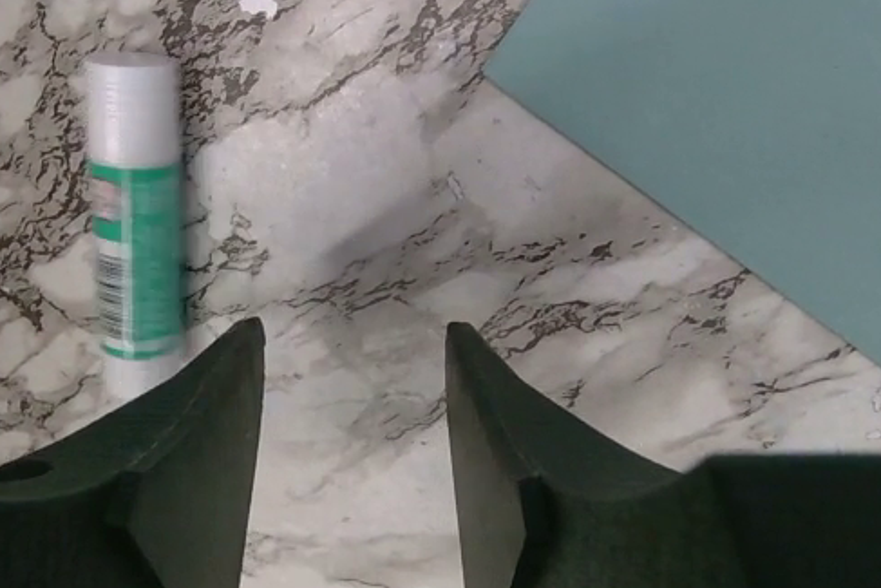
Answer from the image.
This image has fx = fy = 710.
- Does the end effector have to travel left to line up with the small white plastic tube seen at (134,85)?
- Yep.
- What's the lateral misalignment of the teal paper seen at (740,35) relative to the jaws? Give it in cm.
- Right by 7.3 centimetres.
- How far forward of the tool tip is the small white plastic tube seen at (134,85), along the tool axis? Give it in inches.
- Roughly 1.6 inches.
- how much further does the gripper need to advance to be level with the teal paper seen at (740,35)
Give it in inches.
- Roughly 1.3 inches.
